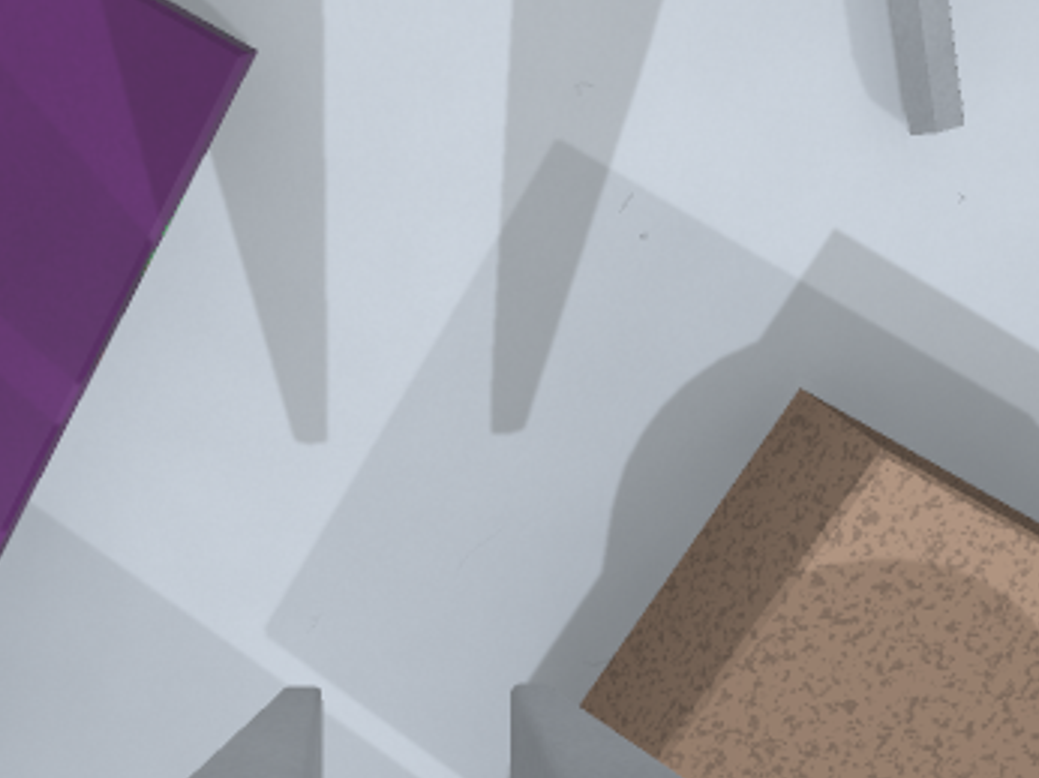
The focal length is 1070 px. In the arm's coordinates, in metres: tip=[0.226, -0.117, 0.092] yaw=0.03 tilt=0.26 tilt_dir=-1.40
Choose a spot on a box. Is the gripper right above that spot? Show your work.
Box: at (893, 686)
Spot straight below the gripper: (396, 602)
Offset right in the image: about 0.065 m
Offset up in the image: about 0.000 m
Image right, in the arm's axes = (cos(yaw), sin(yaw)) = (cos(0.03), sin(0.03)) = (1.000, 0.030)
Image up, in the arm's axes = (-sin(yaw), cos(yaw)) = (-0.030, 1.000)
Move = offset right * image right + offset up * image up = 0.065 * (1.000, 0.030) + 0.000 * (-0.030, 1.000) = (0.065, 0.002) m
New position = tip + move = (0.226, -0.117) + (0.065, 0.002) = (0.291, -0.115) m
Length of the move = sqrt(0.065^2 + 0.002^2) = 0.065 m
Lined up (within 0.02 m)? 0.065 >= 0.02, so no
